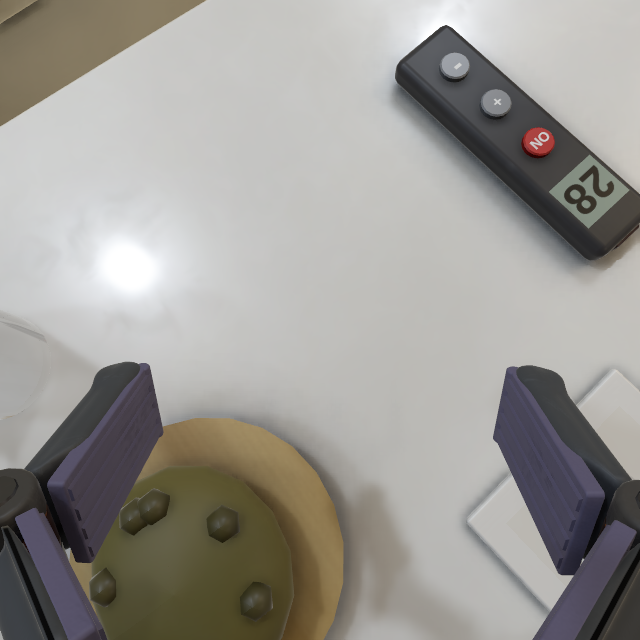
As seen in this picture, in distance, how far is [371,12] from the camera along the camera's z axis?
0.32m

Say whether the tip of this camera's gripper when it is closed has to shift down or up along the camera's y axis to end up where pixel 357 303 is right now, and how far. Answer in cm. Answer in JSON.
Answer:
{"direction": "up", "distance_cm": 3.2}

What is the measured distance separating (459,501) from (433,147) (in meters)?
0.21

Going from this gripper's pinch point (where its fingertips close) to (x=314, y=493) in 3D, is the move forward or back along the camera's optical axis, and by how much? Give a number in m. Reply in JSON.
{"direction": "forward", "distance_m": 0.108}

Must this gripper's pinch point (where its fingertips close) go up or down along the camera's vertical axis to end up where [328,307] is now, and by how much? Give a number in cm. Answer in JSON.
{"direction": "up", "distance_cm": 3.0}

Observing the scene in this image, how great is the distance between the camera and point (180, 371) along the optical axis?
277mm

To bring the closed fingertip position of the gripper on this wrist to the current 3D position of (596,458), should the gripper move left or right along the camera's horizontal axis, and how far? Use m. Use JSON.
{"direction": "right", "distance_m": 0.054}

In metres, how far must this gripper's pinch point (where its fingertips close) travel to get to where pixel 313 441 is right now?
0.14

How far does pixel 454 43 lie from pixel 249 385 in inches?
9.52

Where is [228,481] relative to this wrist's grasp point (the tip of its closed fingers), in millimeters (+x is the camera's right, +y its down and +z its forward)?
(-44, 53, 86)

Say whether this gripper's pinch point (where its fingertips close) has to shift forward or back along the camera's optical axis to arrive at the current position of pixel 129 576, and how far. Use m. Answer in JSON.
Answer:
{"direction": "forward", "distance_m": 0.062}

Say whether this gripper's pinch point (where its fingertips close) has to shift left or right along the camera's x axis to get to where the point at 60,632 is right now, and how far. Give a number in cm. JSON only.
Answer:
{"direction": "left", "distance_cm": 3.8}

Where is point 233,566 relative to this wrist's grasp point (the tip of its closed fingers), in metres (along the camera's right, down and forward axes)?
(-0.038, 0.081, 0.064)

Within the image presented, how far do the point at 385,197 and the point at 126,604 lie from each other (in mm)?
247

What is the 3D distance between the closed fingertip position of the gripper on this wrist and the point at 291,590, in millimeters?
128

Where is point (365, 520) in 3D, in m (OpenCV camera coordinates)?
(0.025, 0.109, 0.259)

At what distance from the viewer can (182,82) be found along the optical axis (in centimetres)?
31.2

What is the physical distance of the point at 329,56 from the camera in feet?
1.02

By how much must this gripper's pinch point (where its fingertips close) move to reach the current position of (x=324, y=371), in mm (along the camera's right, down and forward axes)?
(1, 7, 140)

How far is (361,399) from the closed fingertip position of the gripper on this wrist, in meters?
0.14
